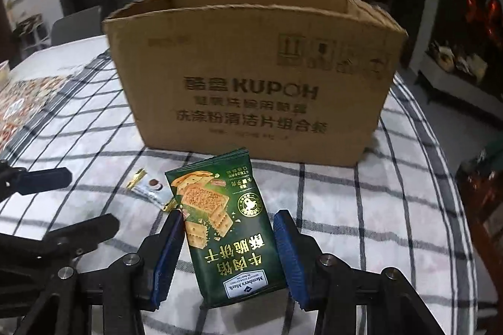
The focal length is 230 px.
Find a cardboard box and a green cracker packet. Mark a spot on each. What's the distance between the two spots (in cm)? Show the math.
Cardboard box: pixel (285, 73), depth ≈ 15.5 cm
Green cracker packet: pixel (216, 191), depth ≈ 12.5 cm
Difference in the image plane ≈ 9.1 cm
Depth difference = 15.5 - 12.5 = 3.0 cm
Distance = sqrt(difference in the image plane^2 + depth difference^2) = sqrt(9.1^2 + 3.0^2) = 9.6 cm
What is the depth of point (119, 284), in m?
0.062
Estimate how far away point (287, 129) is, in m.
0.196
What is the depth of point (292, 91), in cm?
16.6
